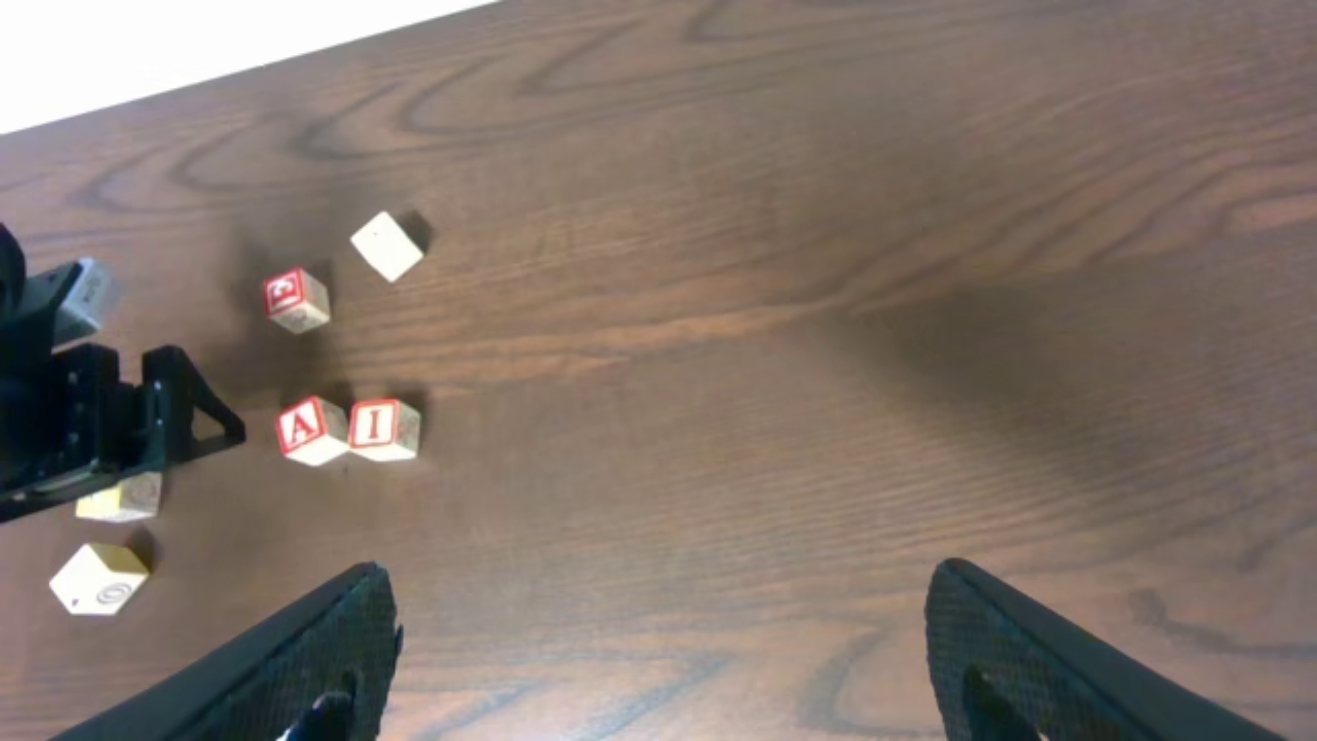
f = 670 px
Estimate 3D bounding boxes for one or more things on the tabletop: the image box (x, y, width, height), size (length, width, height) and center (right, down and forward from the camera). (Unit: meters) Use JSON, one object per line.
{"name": "white letter cube", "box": [350, 399, 72, 64], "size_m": [0.033, 0.031, 0.031], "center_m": [-0.169, 0.041, 0.417]}
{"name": "white letter cube", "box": [263, 268, 68, 65], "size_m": [0.035, 0.032, 0.031], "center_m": [-0.250, -0.045, 0.464]}
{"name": "white letter cube", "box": [352, 212, 72, 70], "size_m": [0.032, 0.030, 0.031], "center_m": [-0.189, -0.084, 0.468]}

